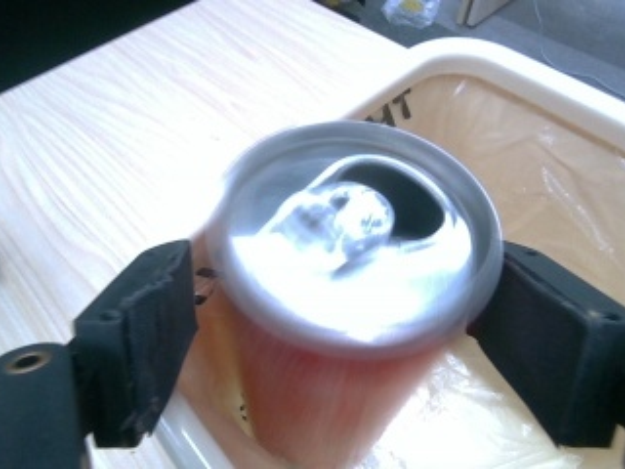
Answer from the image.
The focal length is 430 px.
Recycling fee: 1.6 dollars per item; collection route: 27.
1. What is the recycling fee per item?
The recycling fee is 1.6 dollars per item.
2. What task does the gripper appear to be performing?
Placing a can into a bin
3. Depth to the spot at pixel (x=518, y=321), please. Answer in a sentence.
The camera is 0.082 meters from the spot at pixel (x=518, y=321).
4. Please report the distance between the lens and the spot at pixel (x=586, y=188). Tell me briefly.
0.155 meters from the camera.
5. How far does the can @ (x=360, y=243) sit from the spot at pixel (x=586, y=188)? Tell me briefly.
Looks like 0.114 meters.
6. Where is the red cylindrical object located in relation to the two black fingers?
The red cylindrical object is between the two black fingers.
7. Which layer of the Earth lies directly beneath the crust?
The mantle
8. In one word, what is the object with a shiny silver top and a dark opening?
Can
9. Say the depth of the can @ (x=360, y=243). Tell me briefly.
0.085 meters or so.
